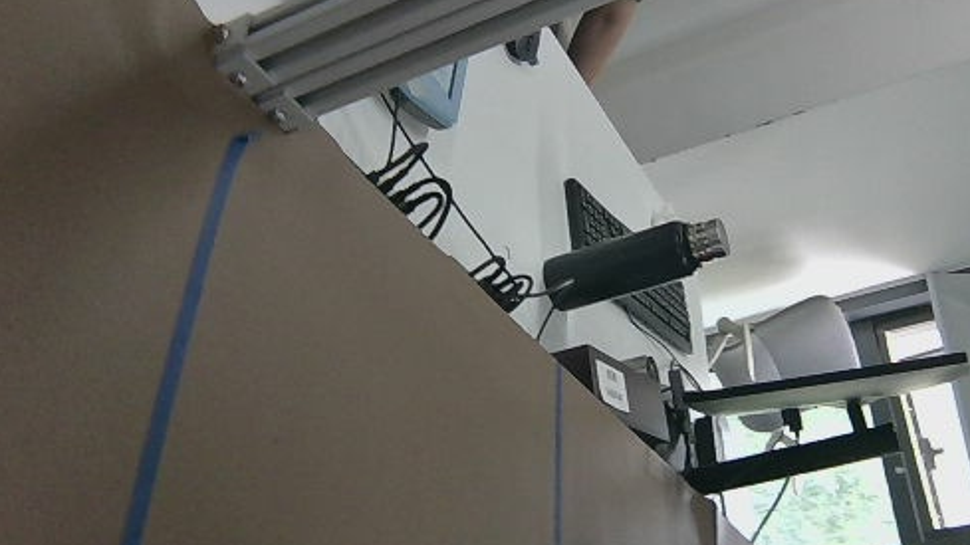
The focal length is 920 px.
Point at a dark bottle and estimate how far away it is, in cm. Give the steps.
Location: (609, 268)
Opposite edges: (545, 287), (725, 236)
Size in pixels = √((725 - 545)² + (287 - 236)²) = 187 px
Actual size ≈ 21.0 cm
Distance = focal length × actual size / size in pixels = 920 × 21.0 / 187 = 103.3 cm
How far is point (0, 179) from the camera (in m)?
0.399
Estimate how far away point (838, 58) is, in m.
2.408
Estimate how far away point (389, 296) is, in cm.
61.8
